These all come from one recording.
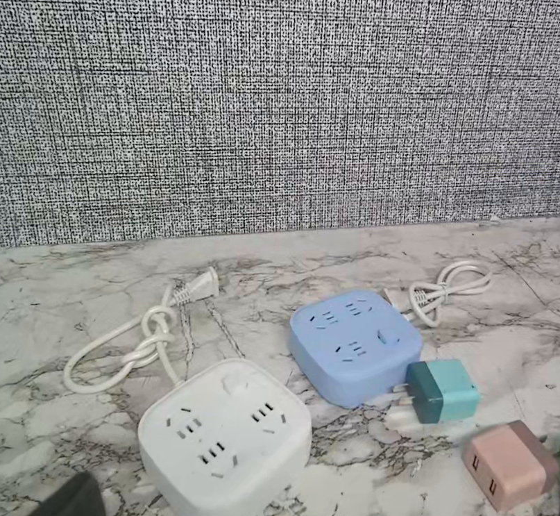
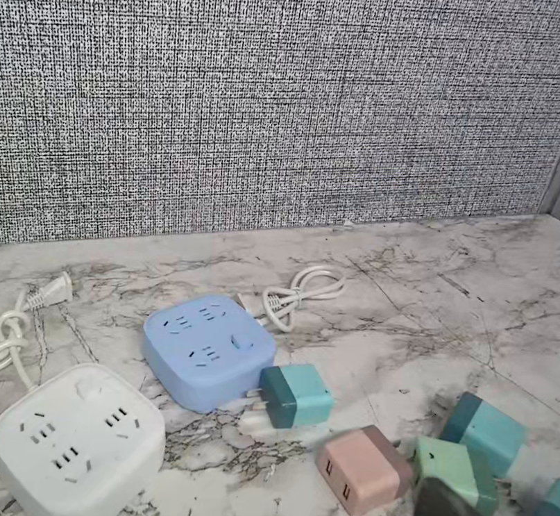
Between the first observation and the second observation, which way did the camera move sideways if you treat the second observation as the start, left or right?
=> Left
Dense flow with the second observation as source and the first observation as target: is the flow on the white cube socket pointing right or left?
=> Right
